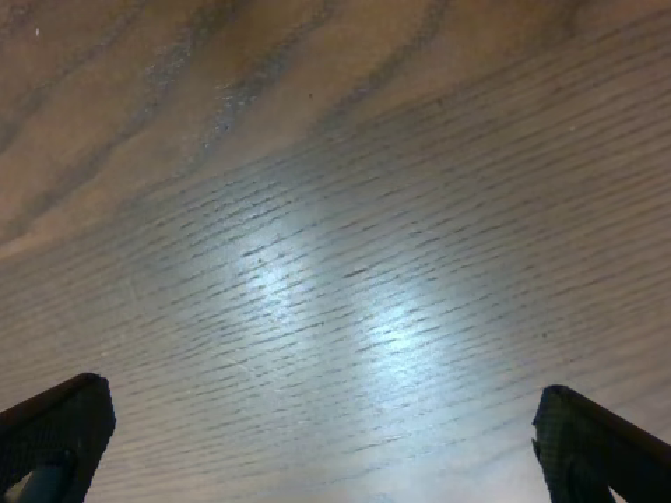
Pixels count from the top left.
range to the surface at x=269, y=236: 6.4 inches
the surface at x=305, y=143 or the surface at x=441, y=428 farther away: the surface at x=441, y=428
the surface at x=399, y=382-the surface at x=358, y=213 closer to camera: the surface at x=358, y=213
